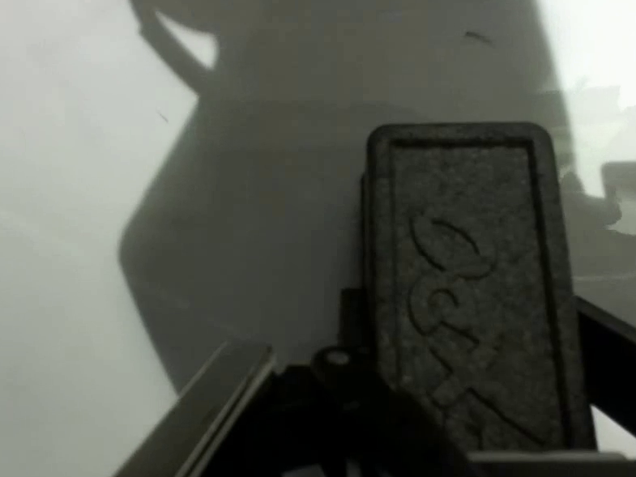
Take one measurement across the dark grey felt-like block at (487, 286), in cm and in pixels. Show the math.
Real span ≈ 4.8 cm
Edge pixels: (371, 302), (569, 275)
Span in pixels = sqrt((569 - 371)^2 + (302 - 275)^2) = 200 px
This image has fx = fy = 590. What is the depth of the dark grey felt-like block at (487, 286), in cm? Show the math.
Distance from the camera = focal length * real span / span in pixels = 590 * 4.8 / 200 = 14.2 cm
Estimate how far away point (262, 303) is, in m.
0.20
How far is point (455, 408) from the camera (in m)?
0.13
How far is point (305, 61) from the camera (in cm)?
21.2
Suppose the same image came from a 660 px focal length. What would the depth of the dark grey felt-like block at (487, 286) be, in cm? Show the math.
Distance from the camera = focal length * real span / span in pixels = 660 * 4.8 / 200 = 15.8 cm
